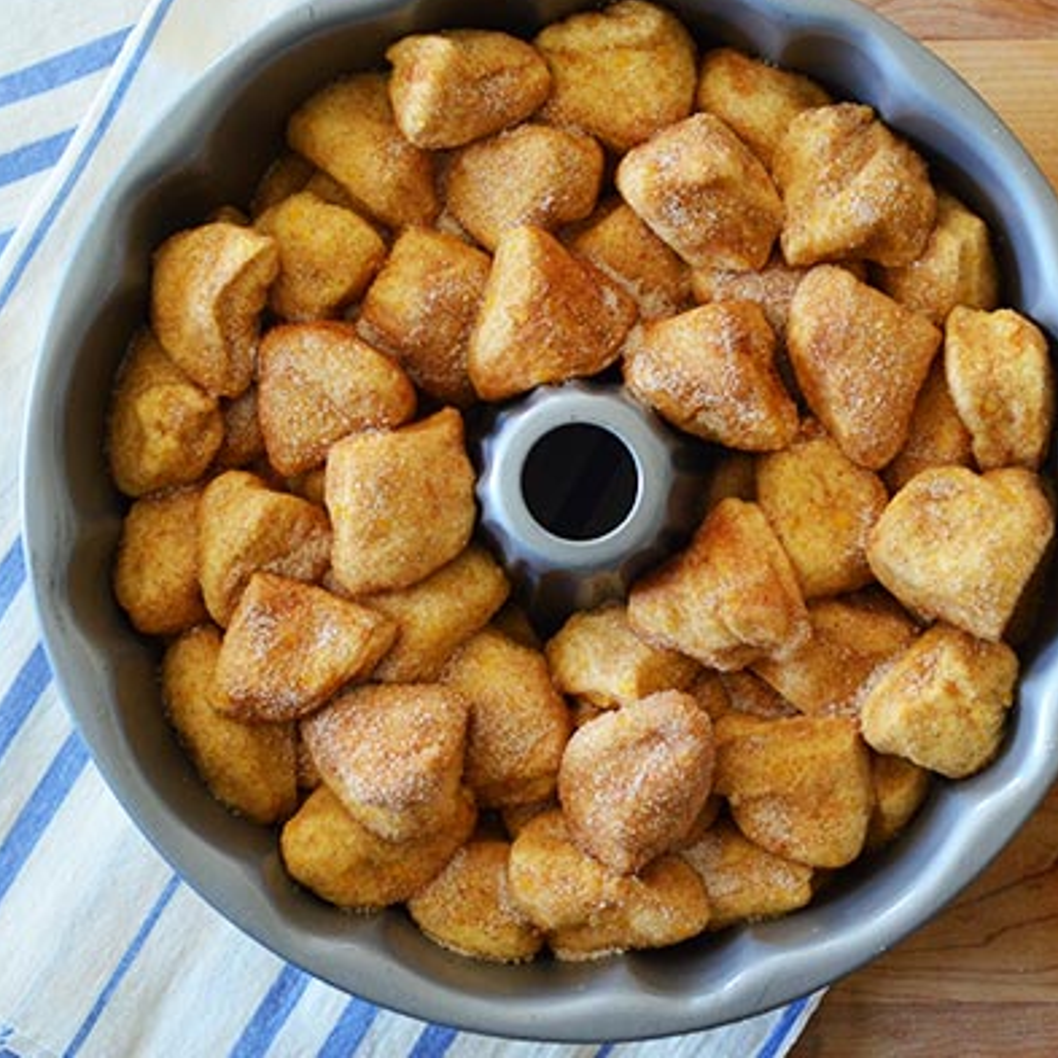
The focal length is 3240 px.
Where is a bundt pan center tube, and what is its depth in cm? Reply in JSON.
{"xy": [582, 494], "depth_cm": 81.6}
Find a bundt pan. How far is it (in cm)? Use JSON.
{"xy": [240, 154], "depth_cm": 79.3}
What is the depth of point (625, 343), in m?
0.781
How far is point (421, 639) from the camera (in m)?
0.770
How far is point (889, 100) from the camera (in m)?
0.786
